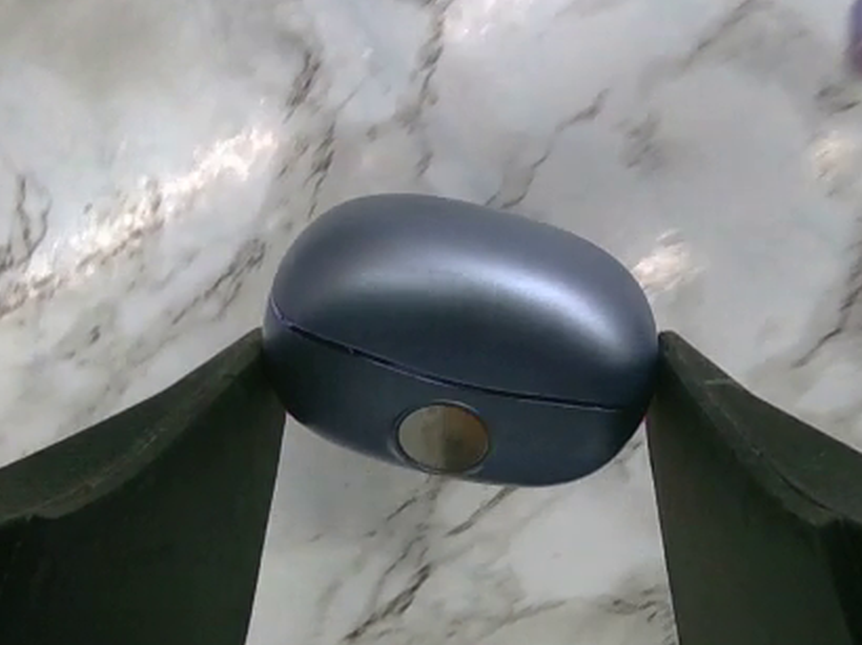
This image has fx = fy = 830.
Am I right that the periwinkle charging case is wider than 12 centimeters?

nope

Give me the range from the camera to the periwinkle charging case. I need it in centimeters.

approx. 11.9 centimeters

